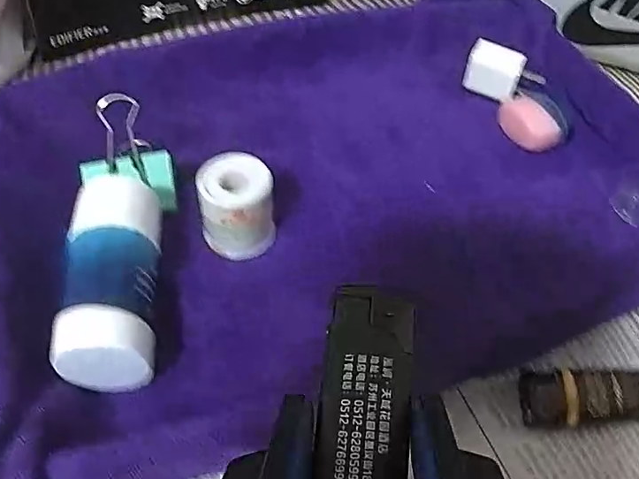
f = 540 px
Which of the two gets the smaller horizontal pixel coordinate, the blue-and-white bottle at (109, 278) or the tape roll?
The blue-and-white bottle
A vertical partition drawn in the image halfway between the black lighter and the blue-and-white bottle at (109, 278) splits the picture in two. Which part holds the blue-and-white bottle at (109, 278): right or left?
Left
After rotating the frame by 180°, which direction from the black lighter, right or left, would you look to find the white charger?
Left
If they were matching objects, which would take up fewer pixels in this wrist-camera shot, the white charger or the black lighter?
The white charger
